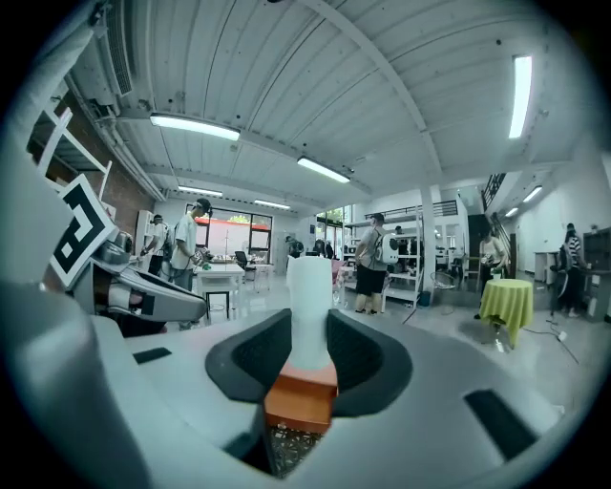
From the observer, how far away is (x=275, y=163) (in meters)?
2.829

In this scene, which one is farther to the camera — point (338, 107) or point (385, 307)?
point (385, 307)

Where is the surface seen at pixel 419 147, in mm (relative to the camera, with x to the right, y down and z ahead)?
(1862, -1606, 1893)

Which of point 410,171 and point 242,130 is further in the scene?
point 410,171

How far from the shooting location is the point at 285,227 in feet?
19.373

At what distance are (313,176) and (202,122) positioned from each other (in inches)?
101.05

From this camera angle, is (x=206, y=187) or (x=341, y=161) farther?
(x=206, y=187)

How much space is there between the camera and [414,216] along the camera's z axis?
2.616 m

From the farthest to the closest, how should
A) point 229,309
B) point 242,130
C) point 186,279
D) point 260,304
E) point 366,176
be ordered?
point 366,176, point 260,304, point 229,309, point 242,130, point 186,279

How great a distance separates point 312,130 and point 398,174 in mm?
2224

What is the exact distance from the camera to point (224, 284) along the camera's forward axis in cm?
174.5

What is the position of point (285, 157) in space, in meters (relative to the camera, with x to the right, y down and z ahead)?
(-0.454, -1.451, 2.292)

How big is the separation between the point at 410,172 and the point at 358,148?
1.468 m

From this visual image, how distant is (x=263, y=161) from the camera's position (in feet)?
9.044

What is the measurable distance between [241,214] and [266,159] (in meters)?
3.156

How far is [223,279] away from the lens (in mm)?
1977

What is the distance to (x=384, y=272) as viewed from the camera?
6.627 ft

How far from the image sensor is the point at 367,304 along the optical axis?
6.991ft

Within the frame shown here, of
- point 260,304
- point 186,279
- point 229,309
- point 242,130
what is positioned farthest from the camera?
point 260,304

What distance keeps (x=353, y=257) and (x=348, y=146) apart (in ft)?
8.917

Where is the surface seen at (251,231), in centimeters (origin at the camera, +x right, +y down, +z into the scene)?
(-235.3, -33.8, 536.1)

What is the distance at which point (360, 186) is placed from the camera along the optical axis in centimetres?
354.8

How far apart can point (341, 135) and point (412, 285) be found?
382.9cm
